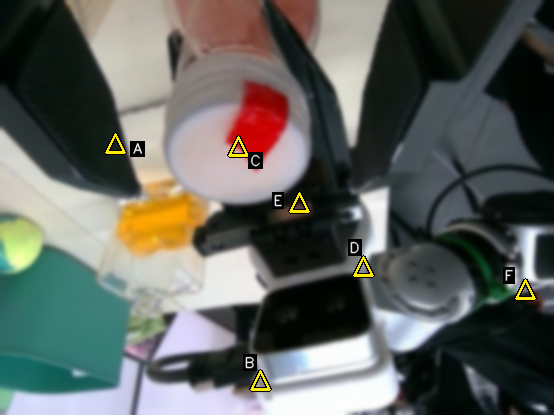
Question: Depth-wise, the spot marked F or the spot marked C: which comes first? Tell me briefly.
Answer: The spot marked C, I think.

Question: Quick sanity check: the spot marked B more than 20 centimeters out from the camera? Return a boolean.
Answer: False

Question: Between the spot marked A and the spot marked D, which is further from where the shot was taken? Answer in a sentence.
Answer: The spot marked D sits farther back.

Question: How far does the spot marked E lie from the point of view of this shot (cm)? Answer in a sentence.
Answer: The camera is 13.8 centimeters from the spot marked E.

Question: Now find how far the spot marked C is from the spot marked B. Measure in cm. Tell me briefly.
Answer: 7.7 centimeters

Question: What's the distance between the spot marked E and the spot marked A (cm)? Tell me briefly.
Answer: Somewhere around 7.2 centimeters.

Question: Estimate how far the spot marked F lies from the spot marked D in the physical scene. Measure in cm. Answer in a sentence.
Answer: I get 20.8 centimeters.

